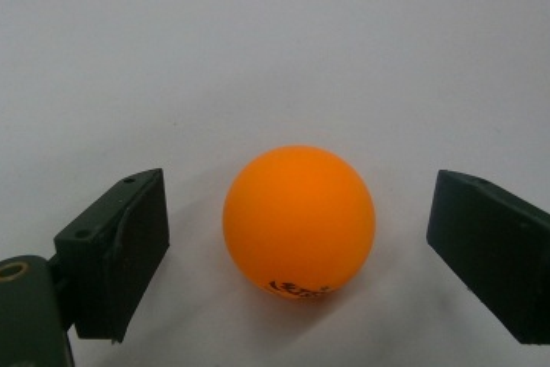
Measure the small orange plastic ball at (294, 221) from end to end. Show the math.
Real size ≈ 3.9 cm
Endpoints: (222, 221), (375, 221)
Size in the image = 375 - 222 = 153 px
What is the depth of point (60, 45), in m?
0.148
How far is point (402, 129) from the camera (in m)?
0.138
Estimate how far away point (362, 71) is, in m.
0.153
